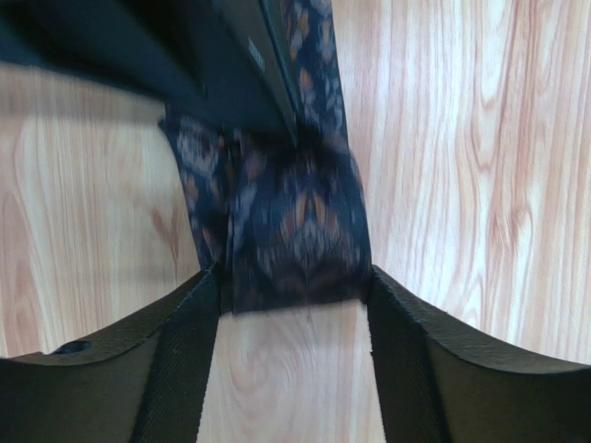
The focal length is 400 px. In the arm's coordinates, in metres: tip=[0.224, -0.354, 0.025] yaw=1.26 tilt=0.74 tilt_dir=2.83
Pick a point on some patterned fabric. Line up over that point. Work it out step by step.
Patterned fabric: pixel (274, 191)
Going straight down, the gripper lands at: (293, 276)
Offset right in the picture ≈ -0.007 m
Offset up in the picture ≈ 0.032 m
Picture right, in the arm's axes = (cos(yaw), sin(yaw)) = (cos(1.26), sin(1.26)) = (0.306, 0.952)
Picture up, in the arm's axes = (-sin(yaw), cos(yaw)) = (-0.952, 0.306)
Move = offset right * picture right + offset up * picture up = -0.007 * (0.306, 0.952) + 0.032 * (-0.952, 0.306) = (-0.033, 0.003) m
Goal = tip + move = (0.224, -0.354) + (-0.033, 0.003) = (0.191, -0.351) m
Length of the move = sqrt((-0.033)^2 + 0.003^2) = 0.033 m
Lined up before the move (within 0.02 m)? 0.033 >= 0.02, so no
